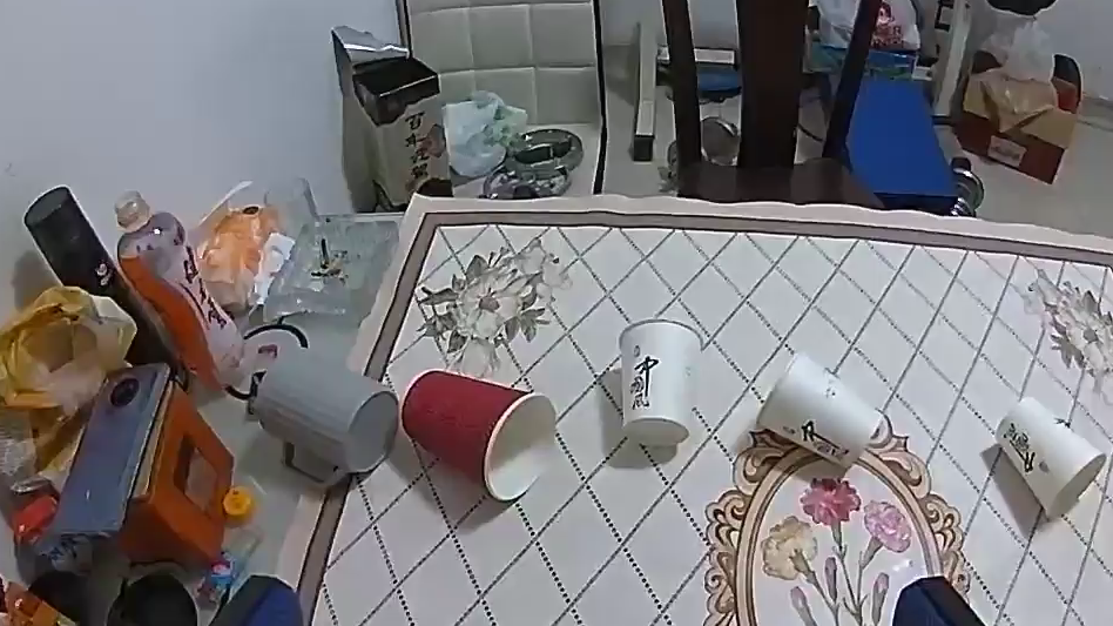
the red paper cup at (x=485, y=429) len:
128 millimeters.
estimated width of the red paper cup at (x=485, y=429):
74 millimeters.
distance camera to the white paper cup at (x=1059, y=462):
490 millimeters.
